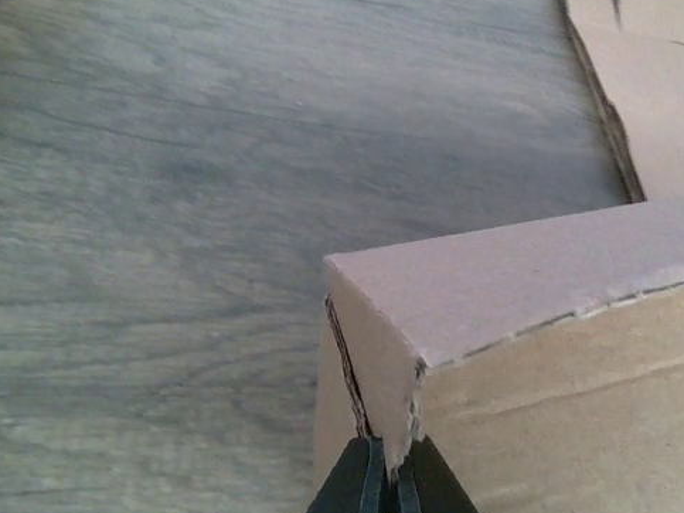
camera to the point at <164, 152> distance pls 335 mm.
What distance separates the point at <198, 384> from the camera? 275 mm.
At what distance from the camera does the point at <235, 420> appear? 271 mm.
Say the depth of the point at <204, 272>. 304 mm.
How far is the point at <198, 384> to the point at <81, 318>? 66 mm.
